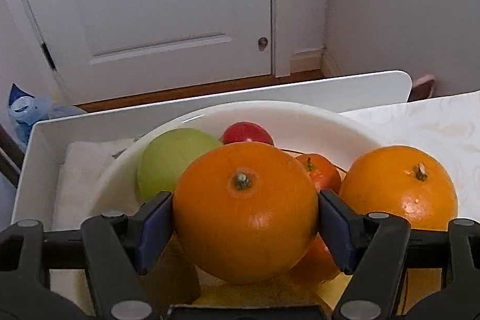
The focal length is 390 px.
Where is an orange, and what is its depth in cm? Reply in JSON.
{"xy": [245, 210], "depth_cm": 12.1}
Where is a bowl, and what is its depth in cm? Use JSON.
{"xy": [304, 117], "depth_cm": 24.1}
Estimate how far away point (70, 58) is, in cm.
120.5
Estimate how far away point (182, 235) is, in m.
0.128
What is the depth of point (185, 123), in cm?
23.6
